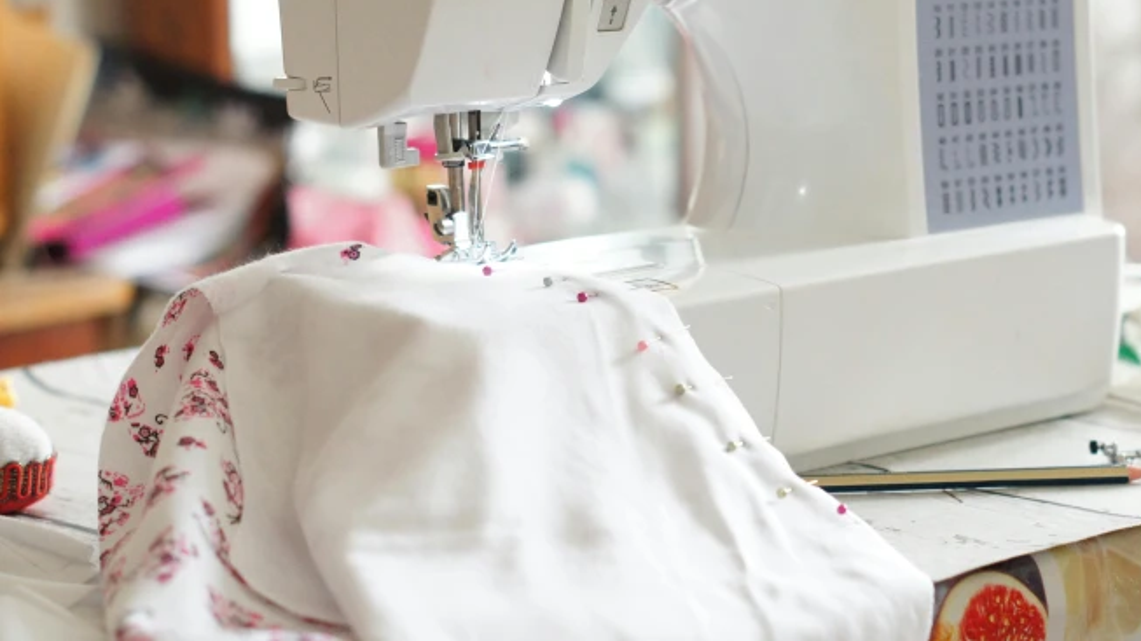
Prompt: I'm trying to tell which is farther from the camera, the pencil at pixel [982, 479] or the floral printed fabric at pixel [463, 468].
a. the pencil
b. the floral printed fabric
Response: a

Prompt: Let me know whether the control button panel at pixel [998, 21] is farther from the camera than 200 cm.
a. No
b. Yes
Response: a

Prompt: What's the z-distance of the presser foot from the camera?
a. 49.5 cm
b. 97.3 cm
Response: b

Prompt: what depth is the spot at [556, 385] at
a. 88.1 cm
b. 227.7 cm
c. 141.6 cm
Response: a

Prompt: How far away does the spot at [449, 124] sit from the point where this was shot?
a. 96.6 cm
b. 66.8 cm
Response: a

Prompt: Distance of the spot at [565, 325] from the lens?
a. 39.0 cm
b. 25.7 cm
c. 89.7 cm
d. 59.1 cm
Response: c

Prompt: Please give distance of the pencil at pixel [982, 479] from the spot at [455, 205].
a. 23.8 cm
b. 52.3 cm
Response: a

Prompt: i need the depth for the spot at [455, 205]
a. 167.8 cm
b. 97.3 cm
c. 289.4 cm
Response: b

